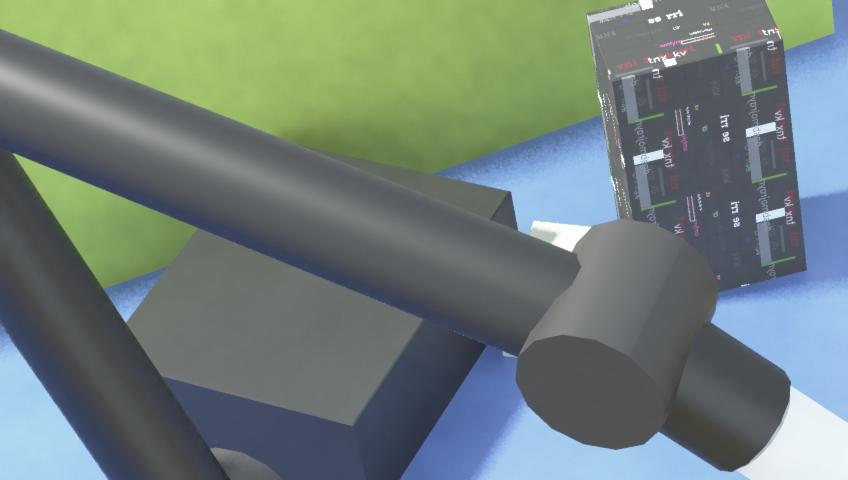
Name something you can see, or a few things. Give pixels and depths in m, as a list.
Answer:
- box (702, 130): 1.690 m

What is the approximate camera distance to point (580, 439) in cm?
128.4

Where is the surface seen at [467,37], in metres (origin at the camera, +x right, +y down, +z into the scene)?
(0.025, -0.115, 1.827)

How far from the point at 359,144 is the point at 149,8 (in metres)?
0.170

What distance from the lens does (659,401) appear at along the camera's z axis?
1.250 m

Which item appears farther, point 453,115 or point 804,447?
point 453,115

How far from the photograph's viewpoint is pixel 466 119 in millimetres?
1863

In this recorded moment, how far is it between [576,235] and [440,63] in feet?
0.453

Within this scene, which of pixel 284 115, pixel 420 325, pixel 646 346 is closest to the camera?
pixel 646 346

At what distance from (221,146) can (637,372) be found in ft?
0.669

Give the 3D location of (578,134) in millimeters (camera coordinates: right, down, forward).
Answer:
(91, -62, 1885)

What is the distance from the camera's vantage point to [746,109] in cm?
168.6

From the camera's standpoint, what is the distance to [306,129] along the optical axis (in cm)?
182.8

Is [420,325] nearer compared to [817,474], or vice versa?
[817,474]

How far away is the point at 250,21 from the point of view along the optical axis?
1.769 metres

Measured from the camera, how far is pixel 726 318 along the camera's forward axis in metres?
1.752

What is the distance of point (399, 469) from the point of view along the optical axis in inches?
66.81

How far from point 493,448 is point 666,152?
0.182 m
